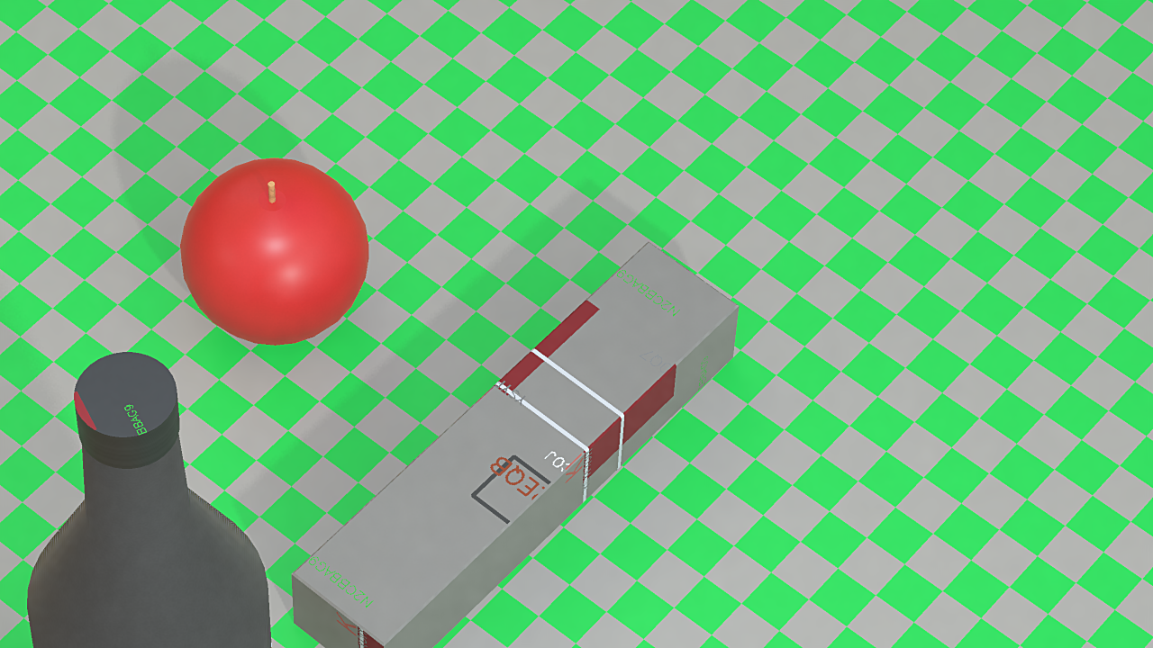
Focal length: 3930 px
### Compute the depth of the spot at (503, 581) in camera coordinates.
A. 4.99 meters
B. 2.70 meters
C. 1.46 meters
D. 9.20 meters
C.

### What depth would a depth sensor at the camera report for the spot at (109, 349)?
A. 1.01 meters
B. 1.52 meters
B.

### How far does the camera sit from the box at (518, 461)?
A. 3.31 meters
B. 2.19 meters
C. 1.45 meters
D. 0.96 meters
C.

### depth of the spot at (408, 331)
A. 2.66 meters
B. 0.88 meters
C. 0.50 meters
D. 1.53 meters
D.

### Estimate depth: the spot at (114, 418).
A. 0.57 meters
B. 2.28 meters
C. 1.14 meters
C.

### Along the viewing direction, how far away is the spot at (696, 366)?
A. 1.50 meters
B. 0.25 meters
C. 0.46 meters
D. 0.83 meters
A.

